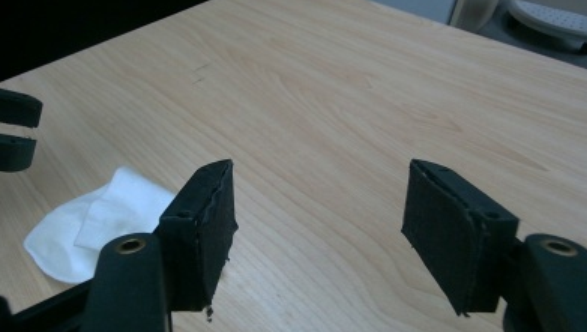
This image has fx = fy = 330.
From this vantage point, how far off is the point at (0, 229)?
approximately 23.8 centimetres

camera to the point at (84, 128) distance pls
approximately 31.0 centimetres

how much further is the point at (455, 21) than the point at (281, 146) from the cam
approximately 99.4 centimetres

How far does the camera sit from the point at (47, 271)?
approximately 20.7 centimetres

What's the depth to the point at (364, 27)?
approximately 43.1 centimetres

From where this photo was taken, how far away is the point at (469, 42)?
approximately 40.1 centimetres

